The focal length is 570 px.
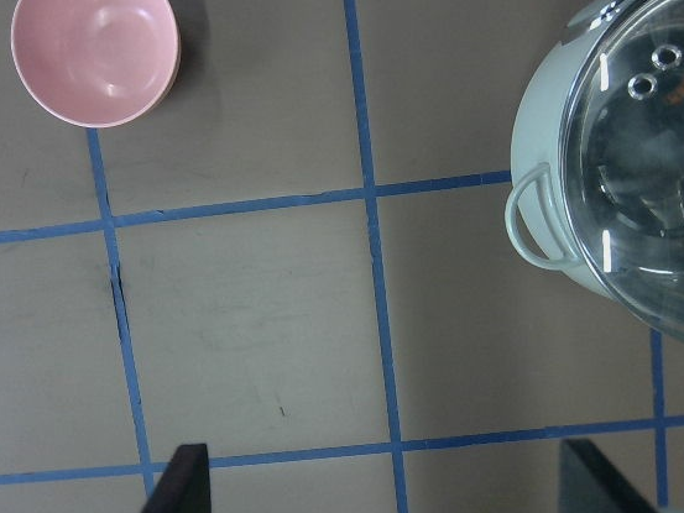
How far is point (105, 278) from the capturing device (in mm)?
525

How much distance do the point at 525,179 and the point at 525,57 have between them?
0.498 feet

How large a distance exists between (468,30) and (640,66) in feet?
0.45

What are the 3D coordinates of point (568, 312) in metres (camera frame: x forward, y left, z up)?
(0.511, -0.201, -0.049)

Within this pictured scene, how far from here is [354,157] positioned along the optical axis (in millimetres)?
501

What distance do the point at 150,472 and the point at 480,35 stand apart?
501 millimetres

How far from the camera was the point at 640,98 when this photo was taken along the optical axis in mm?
447

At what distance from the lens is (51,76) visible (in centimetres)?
47.5

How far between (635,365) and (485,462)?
161 millimetres

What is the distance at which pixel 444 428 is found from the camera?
53.1 cm

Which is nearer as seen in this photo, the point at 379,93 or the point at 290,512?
the point at 379,93

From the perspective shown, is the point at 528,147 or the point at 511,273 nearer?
the point at 528,147

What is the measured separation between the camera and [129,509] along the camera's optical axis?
1.823 ft

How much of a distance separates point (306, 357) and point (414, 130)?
0.744 feet

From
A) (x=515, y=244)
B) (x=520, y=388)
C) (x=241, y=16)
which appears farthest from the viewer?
(x=520, y=388)

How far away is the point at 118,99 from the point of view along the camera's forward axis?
0.49m

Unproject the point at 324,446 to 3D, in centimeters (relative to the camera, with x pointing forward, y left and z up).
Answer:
(53.8, 1.6, -17.8)

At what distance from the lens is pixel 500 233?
1.654ft

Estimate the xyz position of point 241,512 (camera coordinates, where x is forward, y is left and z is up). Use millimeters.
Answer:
(551, 96, -245)

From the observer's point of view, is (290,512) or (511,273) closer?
(511,273)

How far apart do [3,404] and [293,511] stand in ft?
0.97

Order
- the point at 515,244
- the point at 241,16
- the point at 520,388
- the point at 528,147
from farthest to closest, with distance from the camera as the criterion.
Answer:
the point at 520,388, the point at 241,16, the point at 528,147, the point at 515,244

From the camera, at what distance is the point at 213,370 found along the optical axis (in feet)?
1.75
